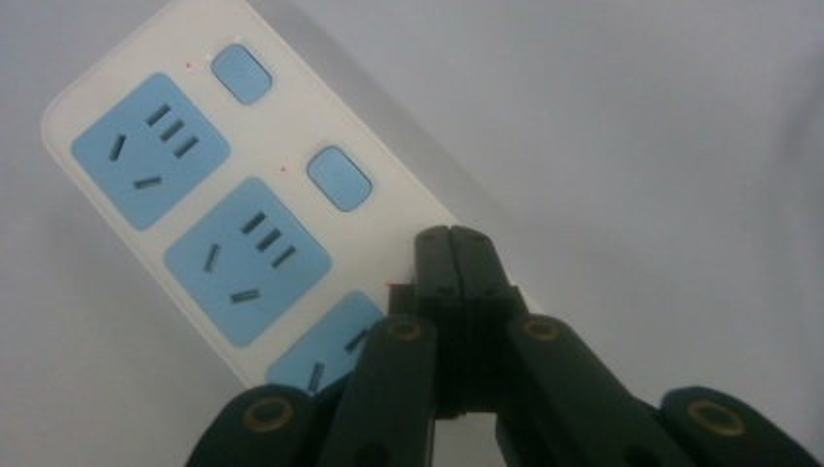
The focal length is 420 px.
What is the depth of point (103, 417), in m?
0.137
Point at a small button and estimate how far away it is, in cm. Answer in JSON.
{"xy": [341, 178], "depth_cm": 11.5}
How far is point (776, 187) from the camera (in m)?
0.142
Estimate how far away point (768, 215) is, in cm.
14.1
